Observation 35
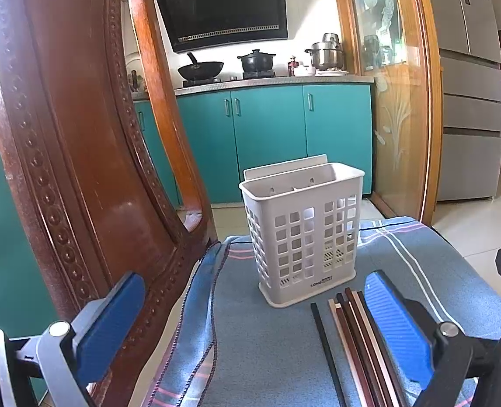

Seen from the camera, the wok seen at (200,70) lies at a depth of one hundred fifty-five centimetres.
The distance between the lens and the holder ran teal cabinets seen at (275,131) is one hundred fifty-two centimetres.
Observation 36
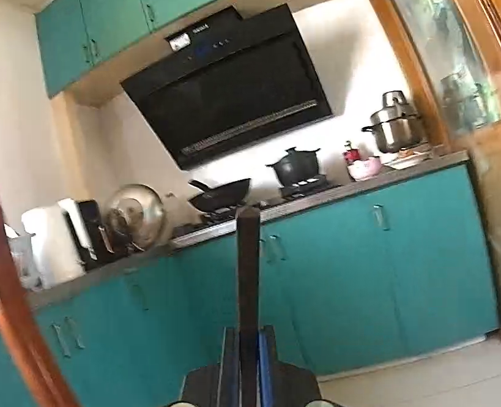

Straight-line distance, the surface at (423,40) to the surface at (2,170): one hundred ninety centimetres.
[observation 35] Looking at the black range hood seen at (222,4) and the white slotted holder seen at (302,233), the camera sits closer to the white slotted holder.
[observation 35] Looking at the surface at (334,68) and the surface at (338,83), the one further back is the surface at (334,68).
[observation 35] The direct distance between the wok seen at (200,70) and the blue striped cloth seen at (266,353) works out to one hundred sixty-seven centimetres.
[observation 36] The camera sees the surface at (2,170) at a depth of one hundred forty-three centimetres.
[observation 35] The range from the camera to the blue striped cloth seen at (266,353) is twenty-five centimetres.
